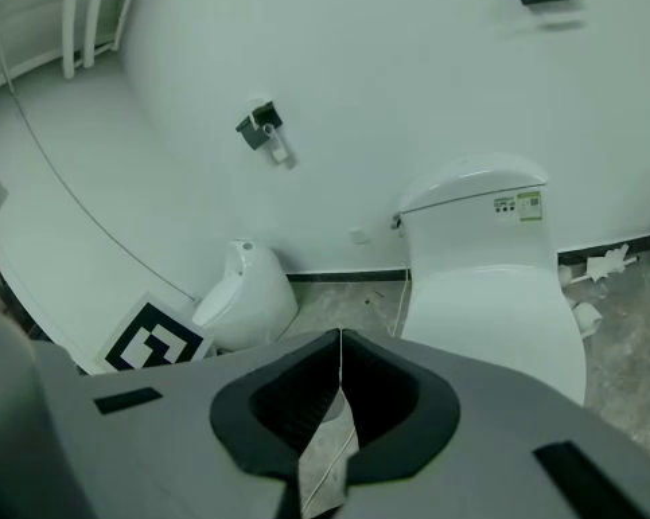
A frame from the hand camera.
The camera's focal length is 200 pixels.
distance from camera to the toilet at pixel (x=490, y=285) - 38 centimeters
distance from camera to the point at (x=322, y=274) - 145 centimeters
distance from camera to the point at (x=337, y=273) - 136 centimeters
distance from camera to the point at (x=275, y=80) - 63 centimeters
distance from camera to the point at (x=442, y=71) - 39 centimeters
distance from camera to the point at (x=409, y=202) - 47 centimeters
